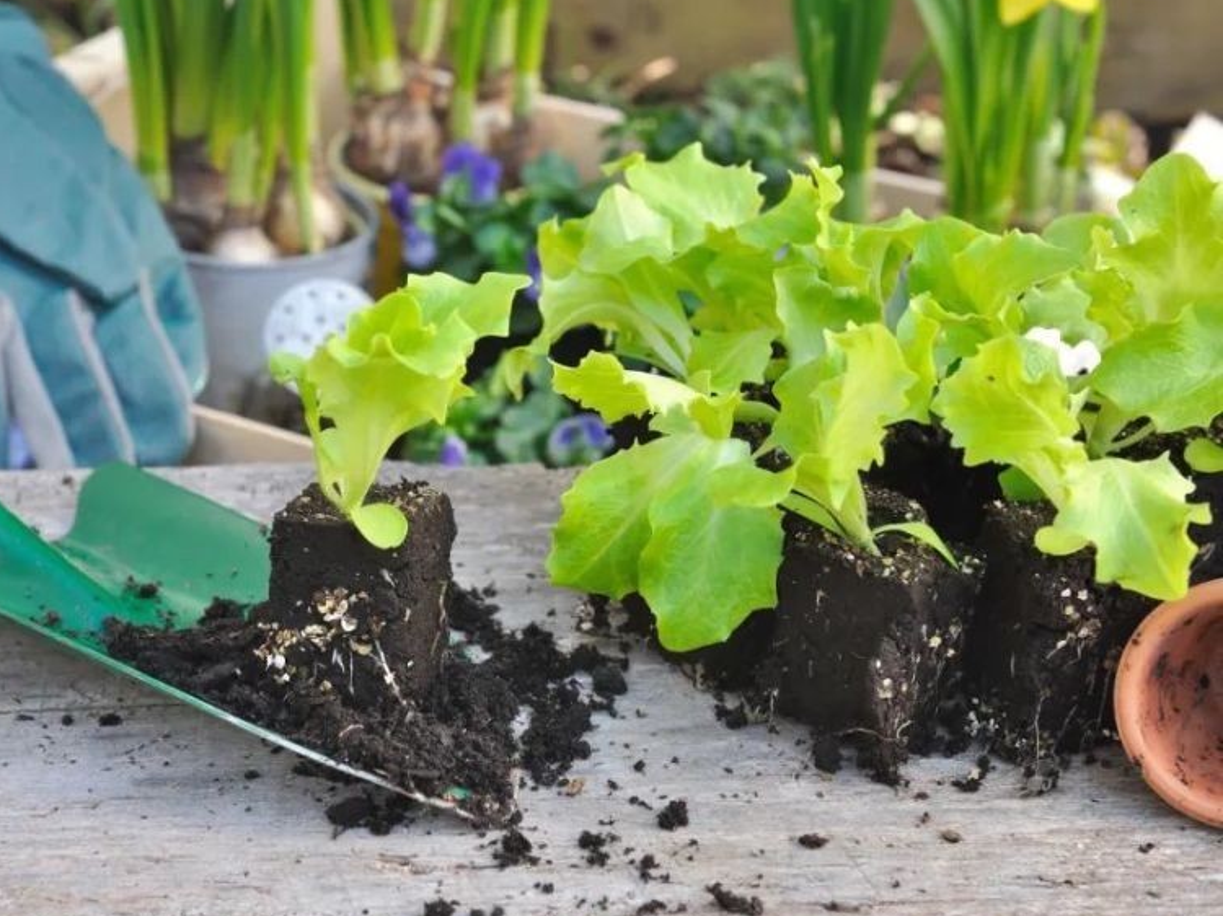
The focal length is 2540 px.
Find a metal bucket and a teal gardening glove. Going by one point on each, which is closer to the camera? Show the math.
Metal bucket: at (256, 297), depth ≈ 95.9 cm
Teal gardening glove: at (4, 232), depth ≈ 86.1 cm
Compare the depths: 86.1 < 95.9
Closer to the camera: teal gardening glove
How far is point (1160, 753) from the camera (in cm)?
60.9
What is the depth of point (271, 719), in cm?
61.7
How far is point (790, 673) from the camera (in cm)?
63.3
